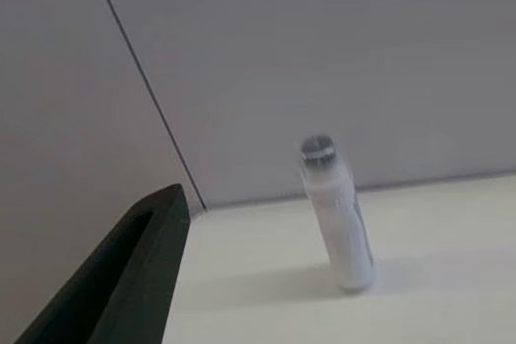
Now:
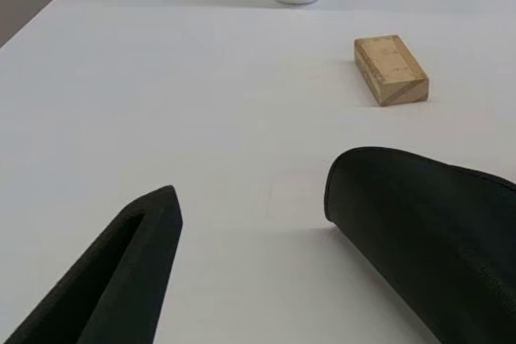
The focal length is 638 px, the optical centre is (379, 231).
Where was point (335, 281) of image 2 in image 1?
out of view
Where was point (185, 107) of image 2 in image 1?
out of view
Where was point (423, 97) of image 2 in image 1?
out of view
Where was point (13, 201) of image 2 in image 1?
out of view
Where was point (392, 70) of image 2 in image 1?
out of view
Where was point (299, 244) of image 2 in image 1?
out of view
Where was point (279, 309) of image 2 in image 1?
out of view
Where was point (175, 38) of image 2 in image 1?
out of view
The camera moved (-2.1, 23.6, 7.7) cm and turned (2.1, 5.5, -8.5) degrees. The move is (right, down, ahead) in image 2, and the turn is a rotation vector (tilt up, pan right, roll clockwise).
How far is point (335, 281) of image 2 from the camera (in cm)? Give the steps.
Match in image 1: out of view, so can't triangulate
Depth ≈ 26.7 cm
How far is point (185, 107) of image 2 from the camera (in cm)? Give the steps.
Match in image 1: out of view, so can't triangulate
Depth ≈ 36.9 cm
